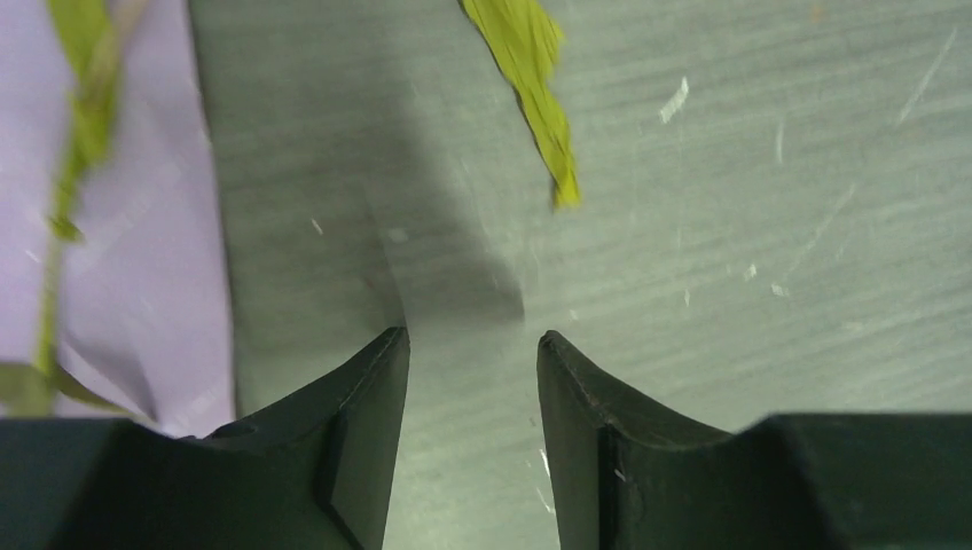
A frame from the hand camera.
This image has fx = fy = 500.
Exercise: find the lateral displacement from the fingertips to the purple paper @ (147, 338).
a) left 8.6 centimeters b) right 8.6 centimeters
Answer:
a
